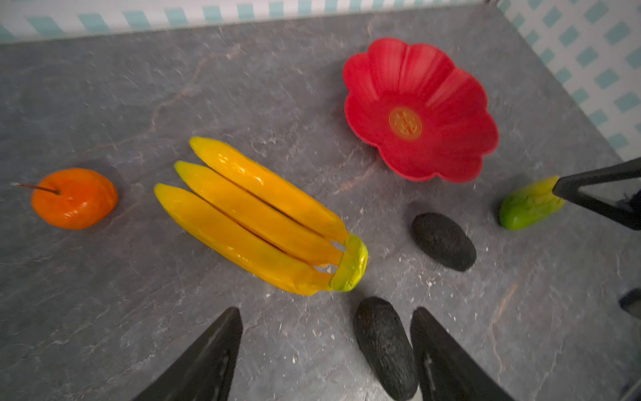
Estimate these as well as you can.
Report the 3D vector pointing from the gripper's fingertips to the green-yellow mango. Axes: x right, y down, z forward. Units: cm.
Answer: (29.9, -3.9, 22.7)
